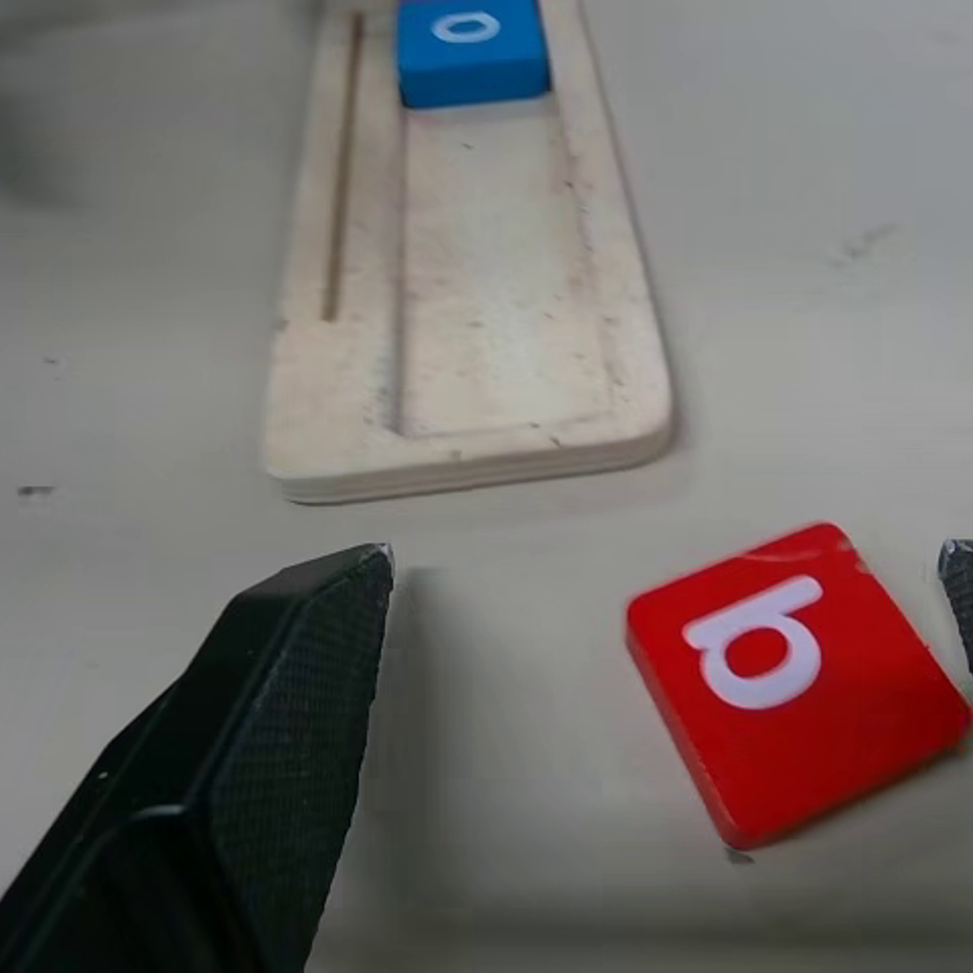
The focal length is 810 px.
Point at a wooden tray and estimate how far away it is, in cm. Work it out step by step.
Location: (542, 347)
Edges: (288, 252), (641, 252)
Span in pixels = 641 − 288 = 353 px
Real span ≈ 6.1 cm
Depth = focal length × real span / span in pixels = 810 × 6.1 / 353 = 14.0 cm
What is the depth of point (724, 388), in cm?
12.8
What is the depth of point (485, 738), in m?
0.098
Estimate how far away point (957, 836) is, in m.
0.090
